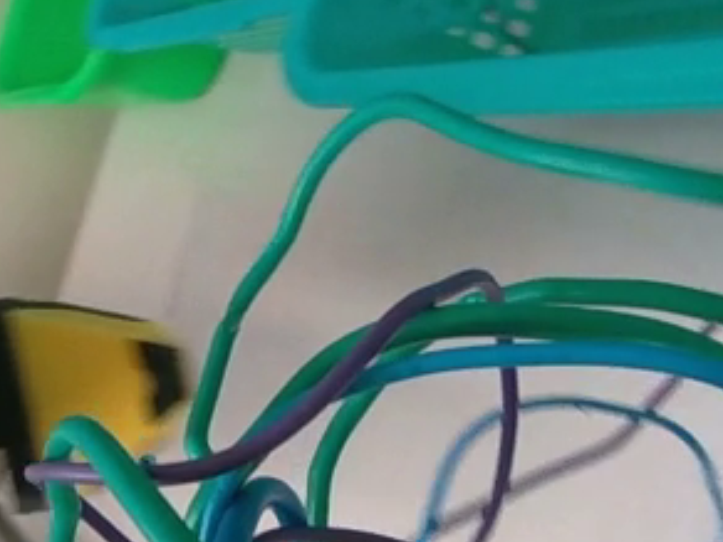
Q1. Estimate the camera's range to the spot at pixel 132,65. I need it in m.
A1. Roughly 0.604 meters from the viewpoint.

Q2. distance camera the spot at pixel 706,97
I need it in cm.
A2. I'd say 22.8 centimeters.

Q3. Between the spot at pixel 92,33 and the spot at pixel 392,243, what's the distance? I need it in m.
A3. 0.230 meters

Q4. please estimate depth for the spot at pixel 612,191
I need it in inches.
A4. Around 14.7 inches.

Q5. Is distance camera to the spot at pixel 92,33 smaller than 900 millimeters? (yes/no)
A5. yes

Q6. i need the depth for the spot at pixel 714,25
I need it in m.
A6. Its depth is about 0.351 meters.

